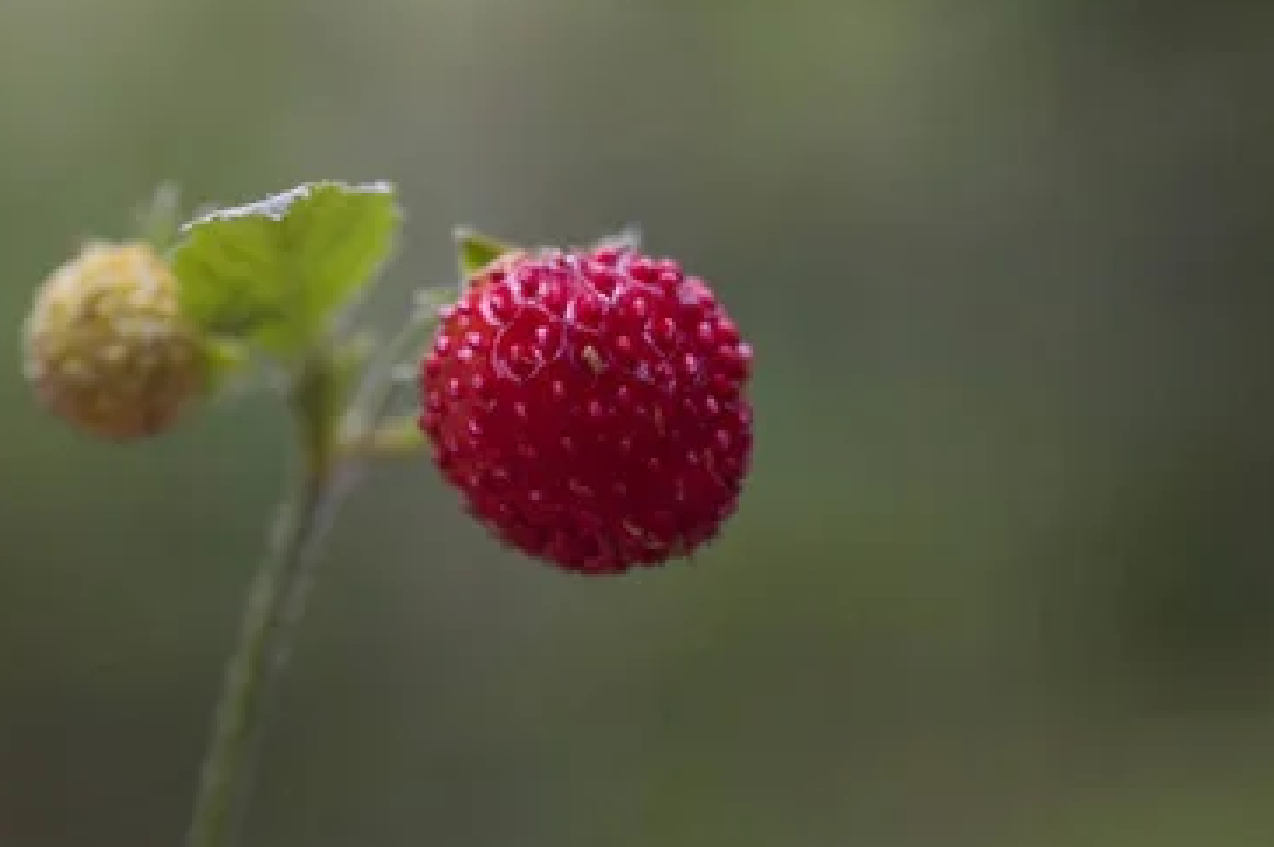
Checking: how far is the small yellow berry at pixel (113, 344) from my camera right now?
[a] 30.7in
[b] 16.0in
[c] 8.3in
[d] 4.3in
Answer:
d
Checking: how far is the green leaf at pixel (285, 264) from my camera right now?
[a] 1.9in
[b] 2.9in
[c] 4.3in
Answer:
c
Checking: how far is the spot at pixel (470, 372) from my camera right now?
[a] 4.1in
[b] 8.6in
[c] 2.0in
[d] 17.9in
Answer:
a
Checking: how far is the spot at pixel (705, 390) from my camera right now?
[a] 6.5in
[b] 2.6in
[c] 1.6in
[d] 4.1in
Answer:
d
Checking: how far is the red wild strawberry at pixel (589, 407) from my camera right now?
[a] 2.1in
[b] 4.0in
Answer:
b
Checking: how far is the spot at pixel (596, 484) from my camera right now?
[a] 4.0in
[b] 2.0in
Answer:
a
